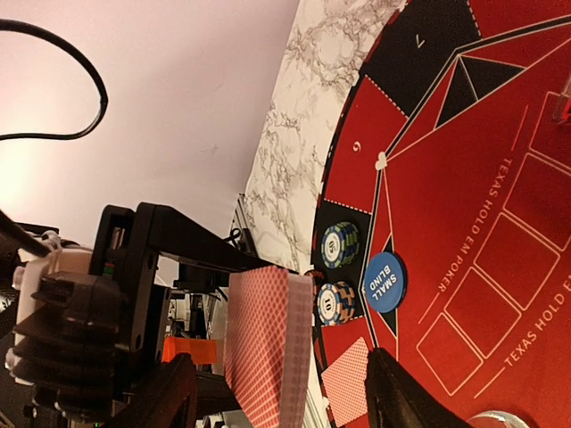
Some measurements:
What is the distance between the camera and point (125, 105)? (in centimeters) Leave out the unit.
55.6
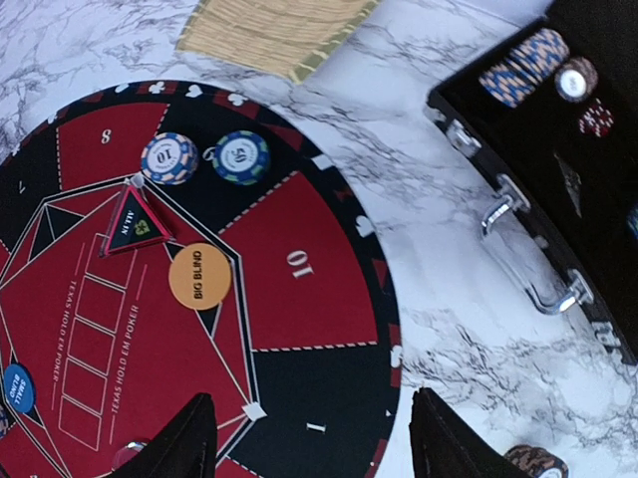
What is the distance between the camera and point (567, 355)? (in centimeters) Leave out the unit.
22.4
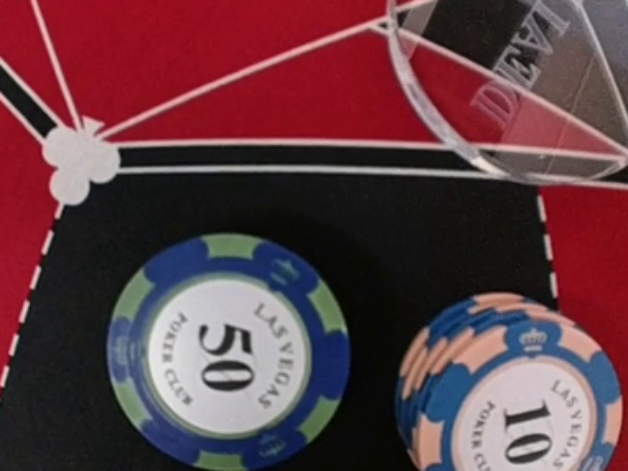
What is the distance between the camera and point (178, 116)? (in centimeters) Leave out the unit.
10.4
